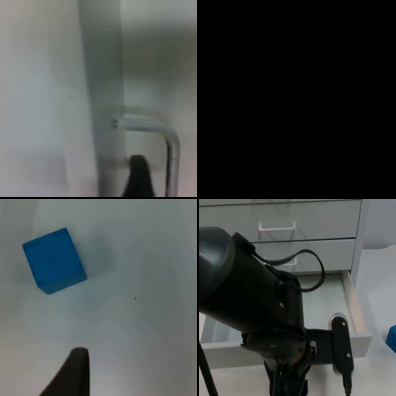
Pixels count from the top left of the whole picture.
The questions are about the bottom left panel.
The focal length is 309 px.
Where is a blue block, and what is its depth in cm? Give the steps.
Position in the image: (53, 259)
Endpoints: (43, 235), (64, 288)
Apparent span = sqrt((64 - 43)^2 + (288 - 235)^2) = 57 px
Actual span ≈ 6.3 cm
Distance from the camera = focal length * actual span / apparent span = 309 * 6.3 / 57 = 34.2 cm
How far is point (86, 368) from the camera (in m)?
0.100
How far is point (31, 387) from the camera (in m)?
0.336
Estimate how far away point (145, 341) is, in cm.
34.1
